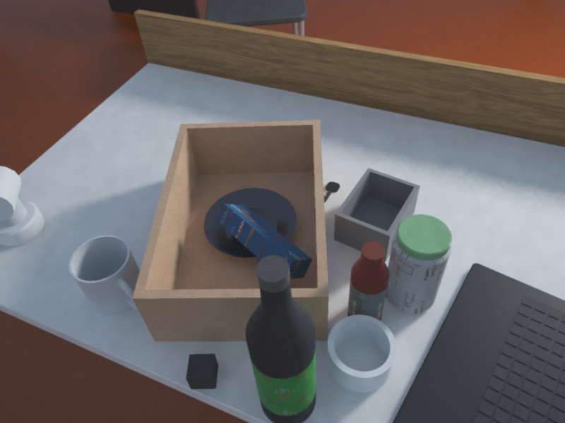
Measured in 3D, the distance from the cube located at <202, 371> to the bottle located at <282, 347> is 8.4in.
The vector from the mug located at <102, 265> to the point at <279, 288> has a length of 18.3in.
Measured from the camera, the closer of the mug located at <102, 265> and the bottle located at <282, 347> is the bottle.
